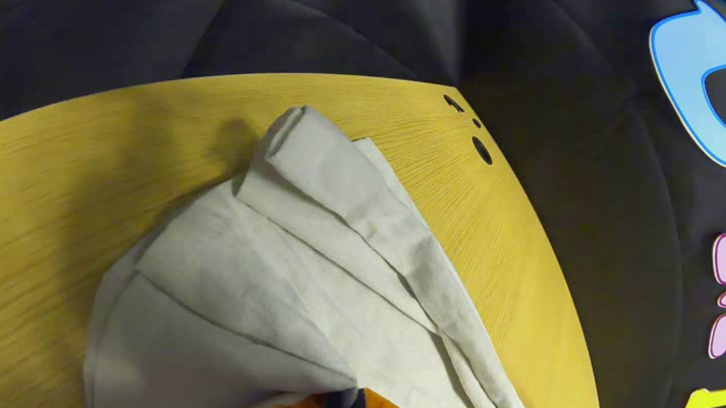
depth of the spot at pixel (451, 184) - 342 millimeters
measured depth of the spot at pixel (136, 400) - 74 millimeters
depth reading for the spot at pixel (288, 273) - 142 millimeters
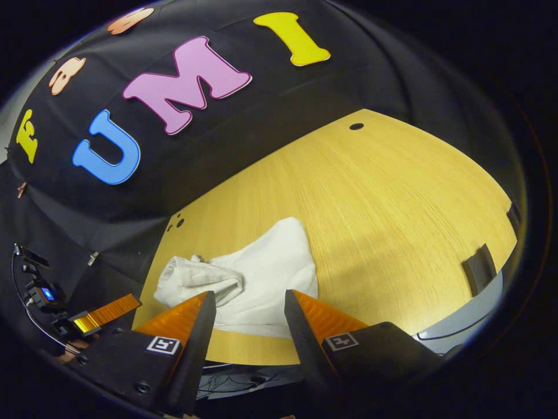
depth of the spot at pixel (128, 98) - 347 millimeters
measured depth of the spot at pixel (230, 304) - 309 millimeters
depth reading for the spot at pixel (268, 291) - 293 millimeters
